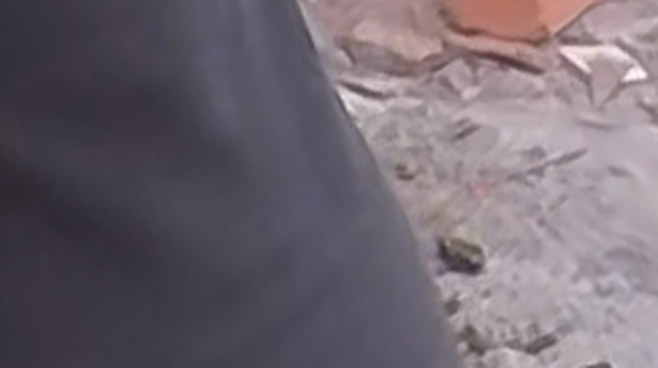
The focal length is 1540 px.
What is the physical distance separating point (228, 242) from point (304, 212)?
0.017m

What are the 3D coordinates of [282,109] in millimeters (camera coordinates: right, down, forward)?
(-8, -14, 280)

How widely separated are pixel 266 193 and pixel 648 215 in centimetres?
72.6

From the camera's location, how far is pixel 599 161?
101.6 centimetres

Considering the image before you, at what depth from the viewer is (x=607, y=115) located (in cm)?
107.5

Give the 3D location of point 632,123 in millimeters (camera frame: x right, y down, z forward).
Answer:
(211, -42, 1062)

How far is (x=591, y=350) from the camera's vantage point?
89.2cm

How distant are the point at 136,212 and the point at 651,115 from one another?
0.857 m

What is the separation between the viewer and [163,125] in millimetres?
258

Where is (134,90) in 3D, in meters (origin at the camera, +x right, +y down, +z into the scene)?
(-0.032, -0.015, 0.253)

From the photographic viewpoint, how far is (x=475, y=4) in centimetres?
119.4

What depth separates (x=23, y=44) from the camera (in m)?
0.240

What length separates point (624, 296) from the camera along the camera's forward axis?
91.0 cm

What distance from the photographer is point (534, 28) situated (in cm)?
115.4

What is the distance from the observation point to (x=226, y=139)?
26.7 cm
